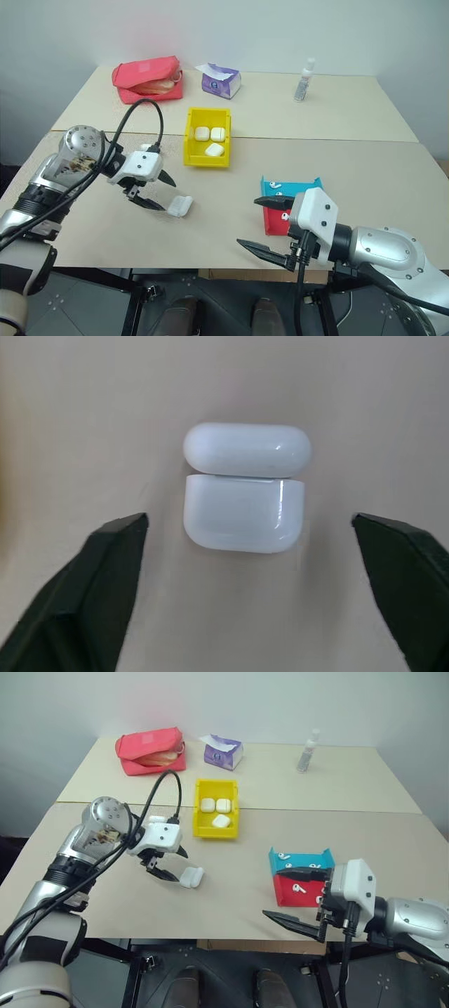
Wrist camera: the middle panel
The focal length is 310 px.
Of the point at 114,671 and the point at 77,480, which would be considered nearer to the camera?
the point at 114,671

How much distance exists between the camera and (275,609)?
0.129 metres

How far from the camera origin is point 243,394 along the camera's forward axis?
0.473 ft

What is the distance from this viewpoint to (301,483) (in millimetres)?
125

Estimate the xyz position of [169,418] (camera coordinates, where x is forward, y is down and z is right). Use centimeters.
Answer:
(14.4, -4.0, -2.5)

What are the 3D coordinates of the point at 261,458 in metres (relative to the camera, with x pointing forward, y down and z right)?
(0.116, -0.017, 0.013)

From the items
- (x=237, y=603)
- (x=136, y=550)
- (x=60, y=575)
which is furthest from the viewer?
(x=237, y=603)

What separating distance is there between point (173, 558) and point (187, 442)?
49mm

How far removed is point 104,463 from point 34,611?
0.309 feet

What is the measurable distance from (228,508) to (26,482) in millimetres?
96

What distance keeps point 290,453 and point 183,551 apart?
0.198 feet

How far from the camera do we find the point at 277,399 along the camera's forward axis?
14.3cm

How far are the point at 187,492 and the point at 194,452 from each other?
18 mm

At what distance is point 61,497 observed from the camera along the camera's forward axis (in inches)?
5.55

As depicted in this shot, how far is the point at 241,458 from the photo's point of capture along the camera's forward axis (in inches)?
4.58

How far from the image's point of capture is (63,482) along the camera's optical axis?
142mm

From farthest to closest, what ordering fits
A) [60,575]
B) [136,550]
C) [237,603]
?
[237,603] → [136,550] → [60,575]

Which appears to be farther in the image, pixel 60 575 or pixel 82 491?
pixel 82 491

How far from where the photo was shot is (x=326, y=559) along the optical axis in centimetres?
13.0

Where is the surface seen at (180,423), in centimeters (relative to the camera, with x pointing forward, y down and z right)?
(14.3, -3.7, -2.0)

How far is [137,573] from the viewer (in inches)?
3.62

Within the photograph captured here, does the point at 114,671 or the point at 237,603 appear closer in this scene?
the point at 114,671

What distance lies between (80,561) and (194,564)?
2.74 inches
